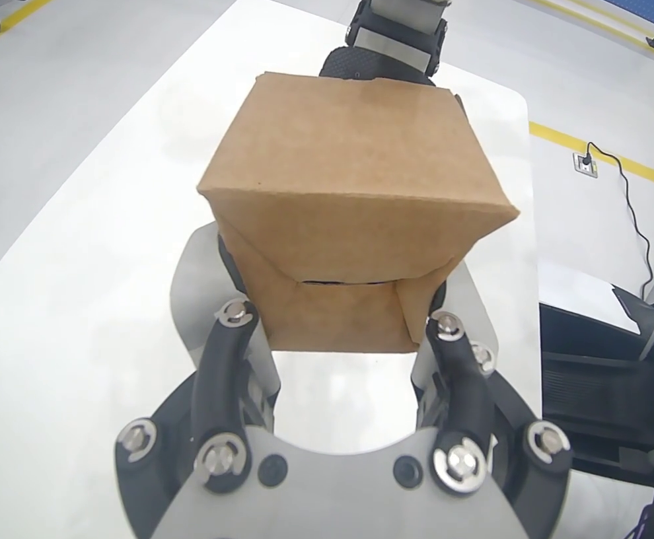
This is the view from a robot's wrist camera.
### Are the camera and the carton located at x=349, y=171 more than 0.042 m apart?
yes

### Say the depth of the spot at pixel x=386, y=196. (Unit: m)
About 0.073 m.

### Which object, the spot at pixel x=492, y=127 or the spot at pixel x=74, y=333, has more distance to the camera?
The more distant is the spot at pixel x=492, y=127.

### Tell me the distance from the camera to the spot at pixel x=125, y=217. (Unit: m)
Around 0.354 m.

